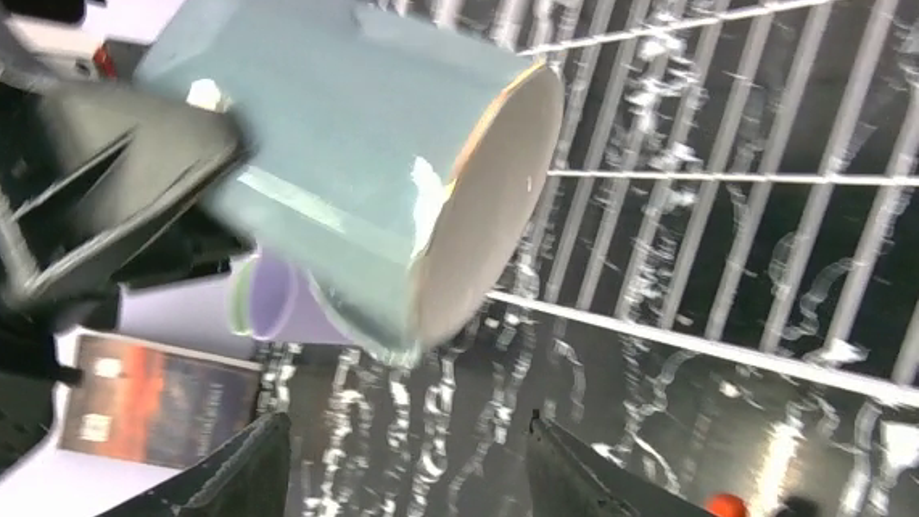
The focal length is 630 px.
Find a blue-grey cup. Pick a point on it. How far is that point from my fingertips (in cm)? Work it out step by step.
Where the fingertips would meet: at (402, 429), depth ≈ 14.9 cm
Blue-grey cup: at (406, 134), depth ≈ 15.2 cm
Forward = object depth - fingertip depth = 15.2 - 14.9 = 0.3 cm
Right of the fingertips ≈ 0.1 cm
Down from the fingertips ≈ -7.1 cm
Total distance = √(forward² + right² + down²) = √(0.3² + 0.1² + (-7.1)²) = 7.1 cm
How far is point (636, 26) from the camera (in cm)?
42.0
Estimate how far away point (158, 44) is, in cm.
18.3
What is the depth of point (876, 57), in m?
0.307
